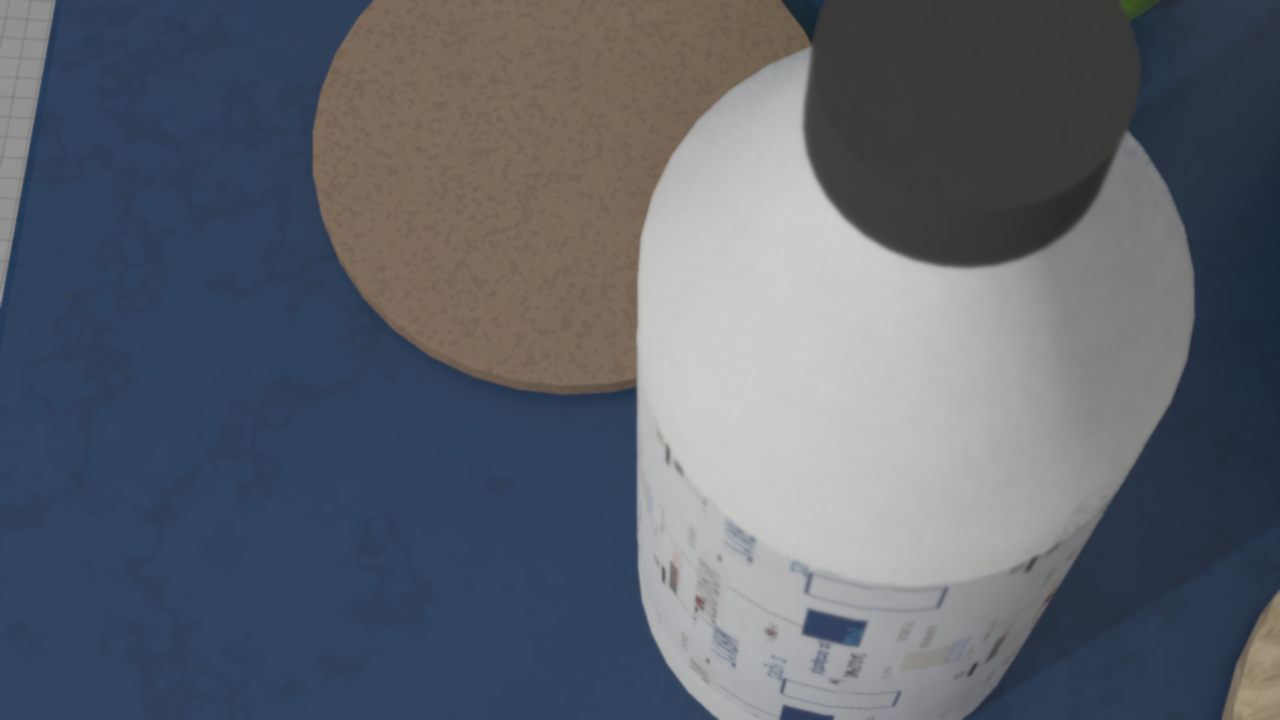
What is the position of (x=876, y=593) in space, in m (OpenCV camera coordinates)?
(0.027, 0.027, 0.266)

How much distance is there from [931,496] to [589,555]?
0.128 metres

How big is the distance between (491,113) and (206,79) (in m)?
0.050

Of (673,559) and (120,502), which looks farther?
(120,502)

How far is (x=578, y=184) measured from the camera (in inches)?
15.07

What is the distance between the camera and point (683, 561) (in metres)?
0.299

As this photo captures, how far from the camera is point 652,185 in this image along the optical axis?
0.383m

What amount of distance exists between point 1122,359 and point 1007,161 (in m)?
0.042

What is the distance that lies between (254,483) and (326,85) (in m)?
0.069

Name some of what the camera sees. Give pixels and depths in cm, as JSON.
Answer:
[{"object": "bottle", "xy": [898, 353], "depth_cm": 23.1}]

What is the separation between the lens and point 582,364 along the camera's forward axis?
0.371 meters

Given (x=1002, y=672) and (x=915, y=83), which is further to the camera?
(x=1002, y=672)

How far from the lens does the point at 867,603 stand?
270 mm

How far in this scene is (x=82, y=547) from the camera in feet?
1.195

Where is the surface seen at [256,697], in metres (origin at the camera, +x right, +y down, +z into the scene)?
(-0.059, 0.052, 0.356)

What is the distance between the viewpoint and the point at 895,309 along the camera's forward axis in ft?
0.747

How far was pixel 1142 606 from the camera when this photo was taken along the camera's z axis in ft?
1.184

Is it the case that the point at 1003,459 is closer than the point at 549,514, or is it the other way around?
the point at 1003,459
